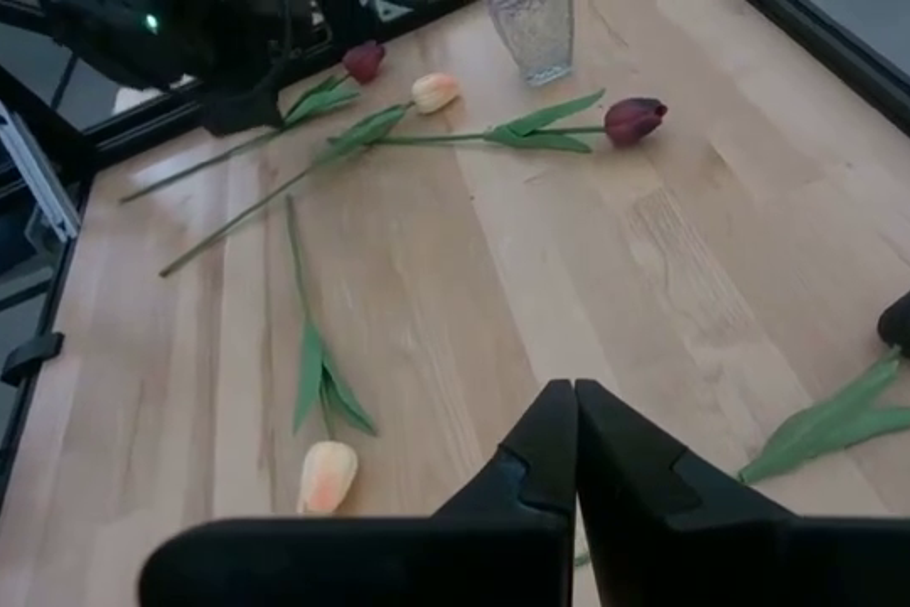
Distance of the leaf at [556, 112] from the lens?
=> 44.5 centimeters
Distance of the dark red tulip at [631, 120] from the lens?
=> 41.6 centimeters
Distance of the yellow tulip at [437, 90] from the lens?
=> 51.5 centimeters
Could a parallel gripper set to 6 centimeters close around the dark red tulip at [631, 120]? True or false?
=> true
What's the 3D distance the yellow tulip at [437, 90] to the dark red tulip at [631, 120]?
=> 20.2 centimeters
